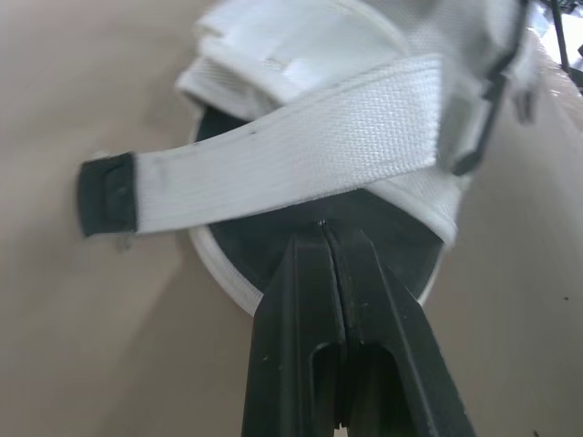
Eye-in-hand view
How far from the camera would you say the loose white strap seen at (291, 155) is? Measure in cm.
9.4 cm.
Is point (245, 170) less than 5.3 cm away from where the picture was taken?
No.
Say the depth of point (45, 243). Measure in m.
0.109 m.
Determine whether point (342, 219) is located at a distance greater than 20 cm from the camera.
No.
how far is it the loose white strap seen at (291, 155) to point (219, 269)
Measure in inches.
1.4 in.
